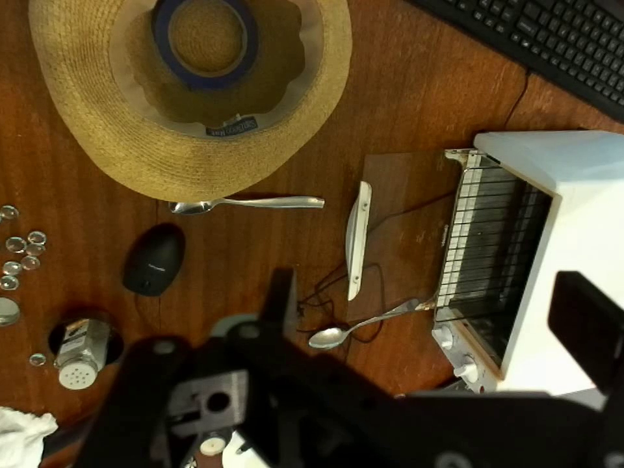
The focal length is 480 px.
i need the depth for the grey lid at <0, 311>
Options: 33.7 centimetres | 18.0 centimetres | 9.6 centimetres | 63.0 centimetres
63.0 centimetres
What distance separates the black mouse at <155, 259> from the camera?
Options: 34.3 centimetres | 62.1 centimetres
62.1 centimetres
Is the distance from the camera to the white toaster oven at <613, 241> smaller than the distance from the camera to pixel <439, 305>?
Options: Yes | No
Yes
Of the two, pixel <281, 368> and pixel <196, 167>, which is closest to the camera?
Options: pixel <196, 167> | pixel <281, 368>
pixel <281, 368>
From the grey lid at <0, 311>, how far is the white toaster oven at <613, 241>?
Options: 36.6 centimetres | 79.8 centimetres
79.8 centimetres
